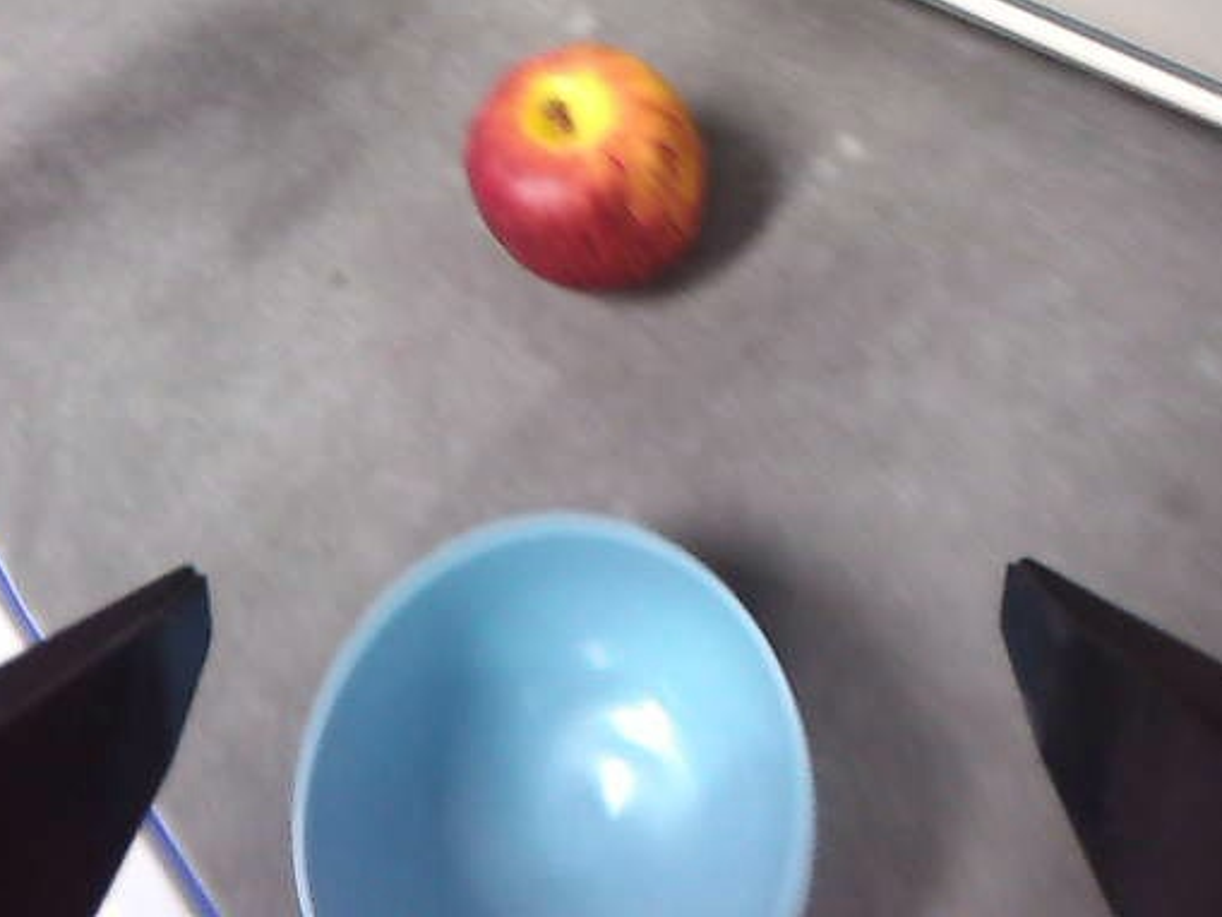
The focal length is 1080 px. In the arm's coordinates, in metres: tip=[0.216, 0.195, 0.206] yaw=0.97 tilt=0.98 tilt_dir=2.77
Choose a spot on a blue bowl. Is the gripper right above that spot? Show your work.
Blue bowl: at (555, 730)
Where the gripper would land: (801, 797)
Gap right in the picture ≈ -0.073 m
Gap up in the picture ≈ 0.029 m
Picture right, in the arm's axes = (cos(yaw), sin(yaw)) = (cos(0.97), sin(0.97)) = (0.565, 0.825)
Picture up, in the arm's axes = (-sin(yaw), cos(yaw)) = (-0.825, 0.565)
Move = gap right × picture right + gap up × picture up = -0.073 × (0.565, 0.825) + 0.029 × (-0.825, 0.565) = (-0.065, -0.044) m
New position = tip + move = (0.216, 0.195) + (-0.065, -0.044) = (0.151, 0.151) m
Distance to move = √((-0.065)² + (-0.044)²) = 0.078 m
Lined up (within 0.02 m)? 0.078 ≥ 0.02, so no
